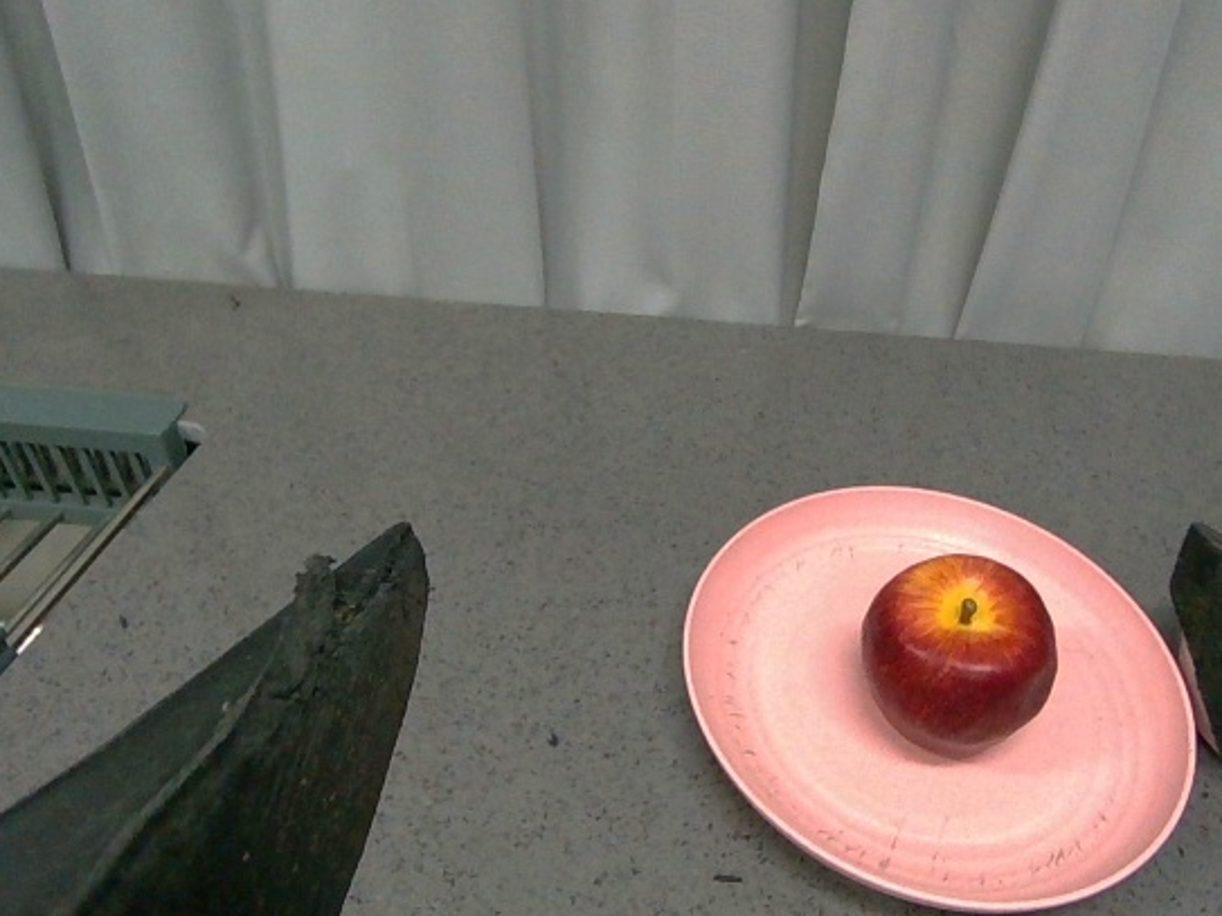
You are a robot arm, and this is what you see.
The apple has a width of 3 inches.
From the look of it, the grey-green slatted rack is 24 inches from the camera.
As the crow flies, the apple at pixel column 957, row 649 to the grey-green slatted rack at pixel column 68, row 478 is 23 inches.
